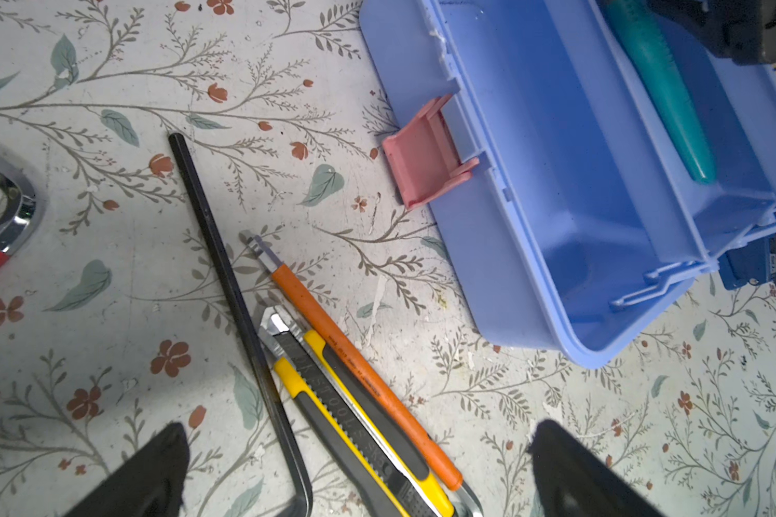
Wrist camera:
If a caption for this image read 'the orange-handled hex key at pixel x=363, y=378 is on the left, the black hex key at pixel x=228, y=281 is on the right', would the caption contain an error?
Answer: yes
Slicing the image top to bottom at a point between the orange-handled hex key at pixel x=363, y=378 and the black hex key at pixel x=228, y=281, would the orange-handled hex key at pixel x=363, y=378 be in the left or right half?
Answer: right
